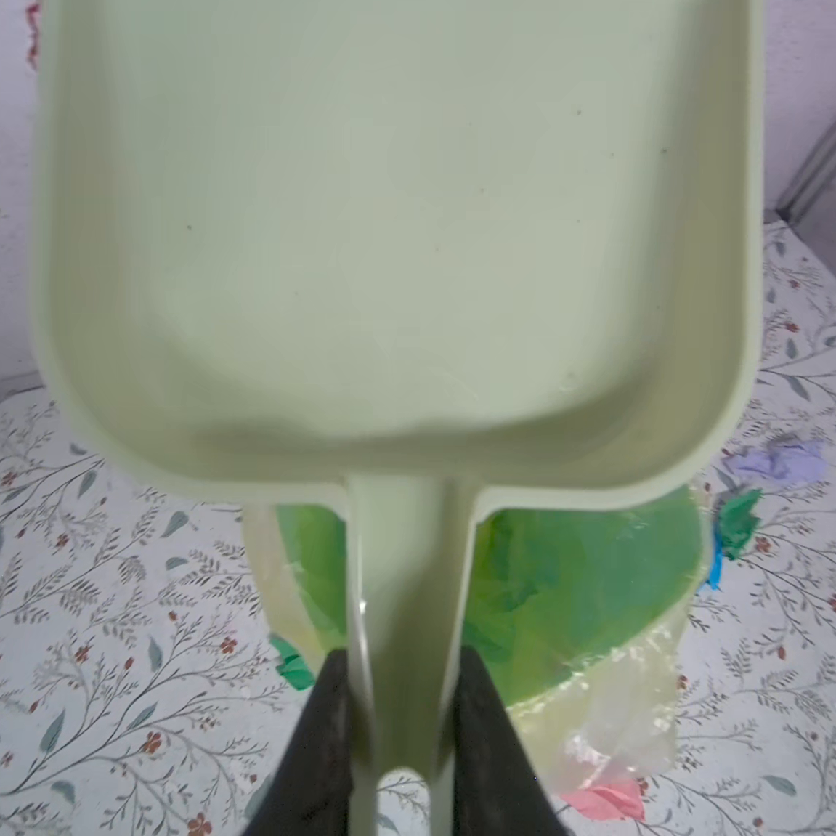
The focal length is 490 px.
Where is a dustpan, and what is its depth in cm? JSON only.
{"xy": [396, 253], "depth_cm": 10.6}
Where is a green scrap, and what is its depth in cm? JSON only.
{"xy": [736, 510], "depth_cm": 50.4}
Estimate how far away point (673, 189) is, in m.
0.104
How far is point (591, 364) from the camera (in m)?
0.108
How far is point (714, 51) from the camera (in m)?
0.100
